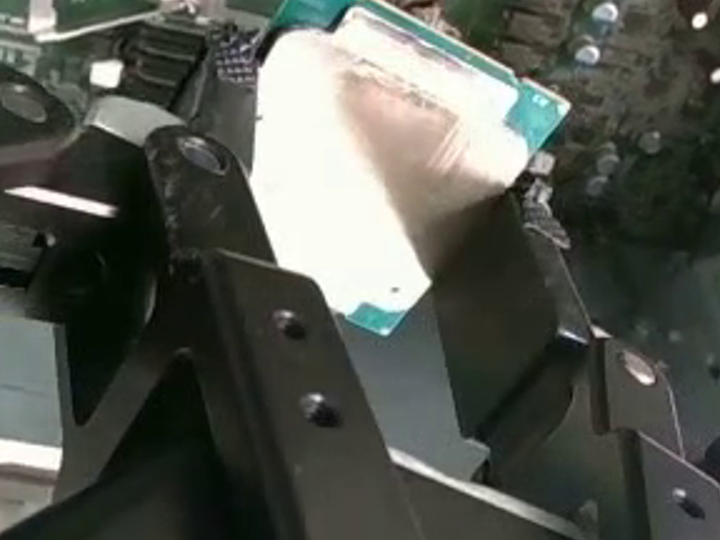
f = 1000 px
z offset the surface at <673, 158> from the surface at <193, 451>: 28 cm.
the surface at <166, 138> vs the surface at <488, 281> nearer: The surface at <166, 138>.
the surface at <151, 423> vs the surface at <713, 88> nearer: The surface at <151, 423>.
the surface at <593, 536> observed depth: 10 cm.
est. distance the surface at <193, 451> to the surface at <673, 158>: 31 cm.
